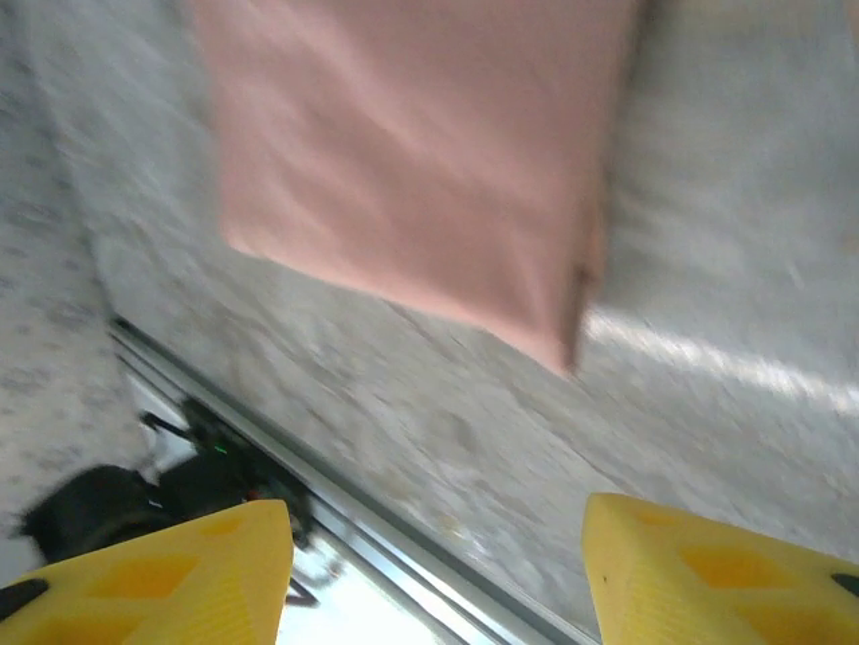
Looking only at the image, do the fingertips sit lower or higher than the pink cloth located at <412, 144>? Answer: lower
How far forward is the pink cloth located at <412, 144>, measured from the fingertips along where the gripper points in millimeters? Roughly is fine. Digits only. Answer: 103
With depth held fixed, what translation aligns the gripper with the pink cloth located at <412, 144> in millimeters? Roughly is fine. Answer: left by 6, up by 53
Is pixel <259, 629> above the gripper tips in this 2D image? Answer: no
